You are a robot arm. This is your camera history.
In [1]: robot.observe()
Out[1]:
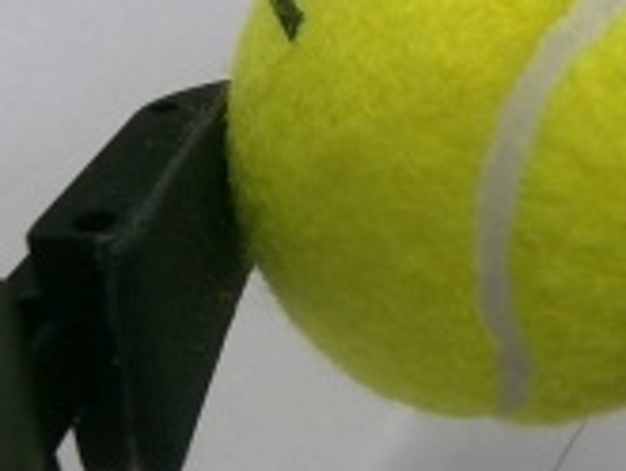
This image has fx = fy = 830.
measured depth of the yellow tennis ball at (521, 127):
74 mm
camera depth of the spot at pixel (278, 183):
91 mm
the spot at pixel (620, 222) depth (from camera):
76 mm
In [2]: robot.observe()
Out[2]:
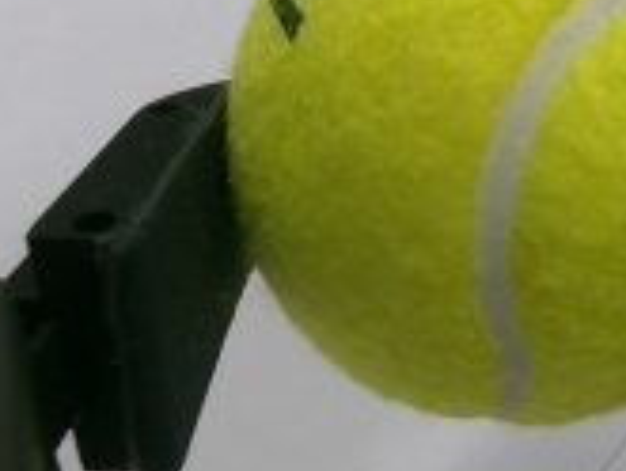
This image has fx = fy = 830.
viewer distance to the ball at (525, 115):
75 mm
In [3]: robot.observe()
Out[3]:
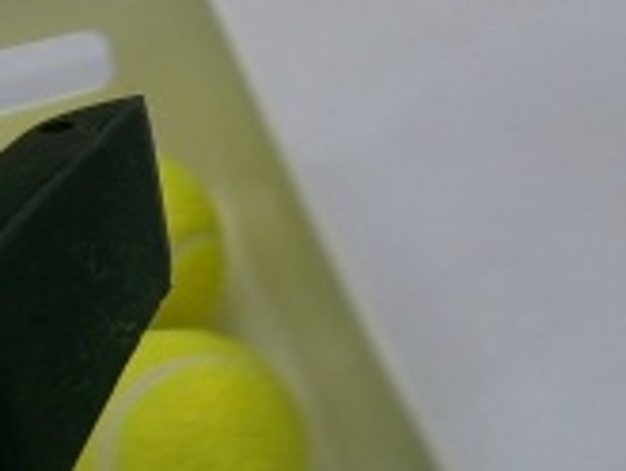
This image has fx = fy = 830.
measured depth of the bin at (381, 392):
166 mm
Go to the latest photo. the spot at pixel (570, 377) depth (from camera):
257 mm
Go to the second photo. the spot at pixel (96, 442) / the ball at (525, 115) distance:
53 mm
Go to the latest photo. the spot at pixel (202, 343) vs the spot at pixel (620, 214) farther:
the spot at pixel (620, 214)
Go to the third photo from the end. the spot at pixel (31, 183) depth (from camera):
236 mm
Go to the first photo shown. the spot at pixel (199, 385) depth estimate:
95 mm
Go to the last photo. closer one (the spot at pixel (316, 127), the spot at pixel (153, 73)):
the spot at pixel (153, 73)
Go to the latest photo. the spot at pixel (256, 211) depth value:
245 mm
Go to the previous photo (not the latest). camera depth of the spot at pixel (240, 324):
246 mm
